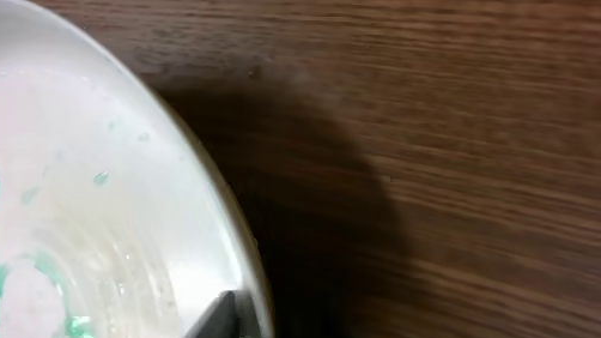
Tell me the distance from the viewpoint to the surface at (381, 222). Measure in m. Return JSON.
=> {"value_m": 0.108}
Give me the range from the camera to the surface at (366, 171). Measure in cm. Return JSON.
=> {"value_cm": 10.9}
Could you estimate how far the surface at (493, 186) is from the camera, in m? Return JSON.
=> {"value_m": 0.101}
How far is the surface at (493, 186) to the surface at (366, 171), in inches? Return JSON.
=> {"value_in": 1.2}
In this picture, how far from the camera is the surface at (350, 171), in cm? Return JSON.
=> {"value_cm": 11.0}
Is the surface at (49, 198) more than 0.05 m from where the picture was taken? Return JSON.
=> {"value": true}
